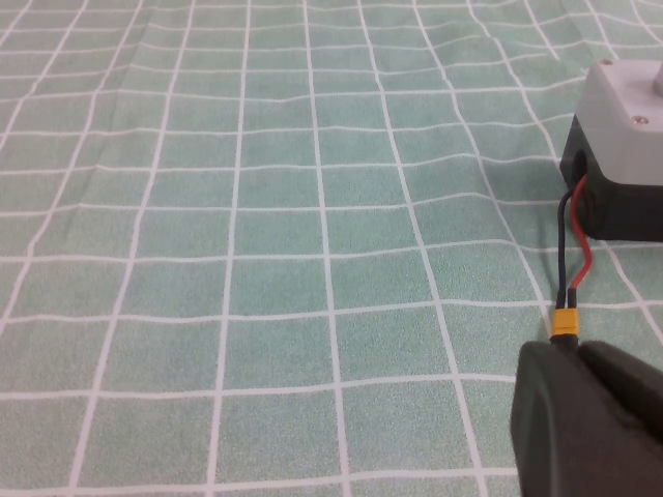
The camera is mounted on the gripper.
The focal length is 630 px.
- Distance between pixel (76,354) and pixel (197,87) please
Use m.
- Approximately 0.253 metres.
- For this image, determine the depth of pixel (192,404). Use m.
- Approximately 0.269 metres.
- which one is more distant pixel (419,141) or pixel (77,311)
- Pixel (419,141).
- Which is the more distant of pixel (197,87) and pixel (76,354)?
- Pixel (197,87).
